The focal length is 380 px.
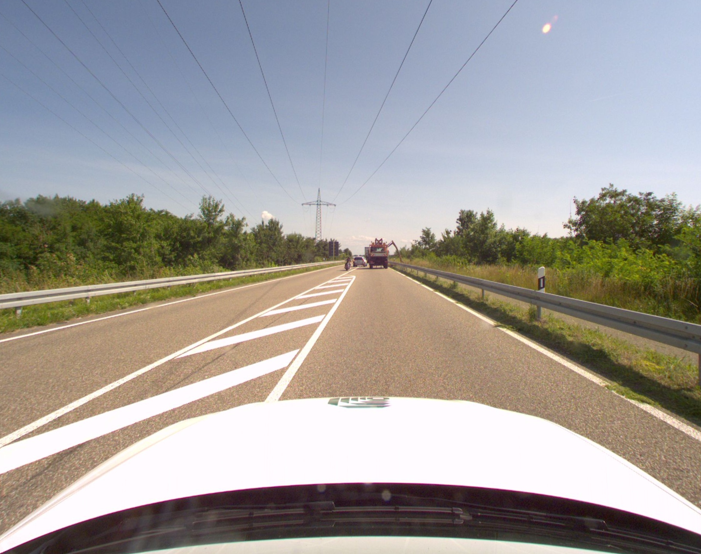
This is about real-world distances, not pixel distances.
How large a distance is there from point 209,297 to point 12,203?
69.8m

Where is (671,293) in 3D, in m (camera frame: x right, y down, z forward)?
(7.99, 0.38, 9.34)

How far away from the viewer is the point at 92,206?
70.8 m

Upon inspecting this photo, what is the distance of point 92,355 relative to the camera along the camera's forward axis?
605cm

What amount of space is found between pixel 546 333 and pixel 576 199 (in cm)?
2529

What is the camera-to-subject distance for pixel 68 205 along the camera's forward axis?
79.4 m

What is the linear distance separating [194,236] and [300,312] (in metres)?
20.1

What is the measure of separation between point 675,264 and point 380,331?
839 centimetres

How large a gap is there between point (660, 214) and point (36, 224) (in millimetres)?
79930

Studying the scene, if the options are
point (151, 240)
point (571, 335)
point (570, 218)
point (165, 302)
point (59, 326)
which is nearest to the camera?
point (571, 335)

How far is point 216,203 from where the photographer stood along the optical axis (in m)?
28.7

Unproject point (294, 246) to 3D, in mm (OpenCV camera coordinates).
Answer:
(-10213, -5489, 68420)

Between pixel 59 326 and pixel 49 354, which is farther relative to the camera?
pixel 59 326

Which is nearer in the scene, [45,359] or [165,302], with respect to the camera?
[45,359]

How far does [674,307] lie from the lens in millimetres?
8317

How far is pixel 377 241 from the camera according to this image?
47.8 meters

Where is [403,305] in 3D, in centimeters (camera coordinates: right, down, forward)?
(160, 84, 1152)

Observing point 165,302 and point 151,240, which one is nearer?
point 165,302

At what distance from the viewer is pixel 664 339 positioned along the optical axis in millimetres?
4523

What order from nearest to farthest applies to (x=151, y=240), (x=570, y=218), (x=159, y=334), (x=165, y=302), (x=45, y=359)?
(x=45, y=359)
(x=159, y=334)
(x=165, y=302)
(x=151, y=240)
(x=570, y=218)

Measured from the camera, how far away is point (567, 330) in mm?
7098

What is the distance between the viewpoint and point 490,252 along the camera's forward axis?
3959cm

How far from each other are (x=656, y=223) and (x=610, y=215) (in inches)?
113
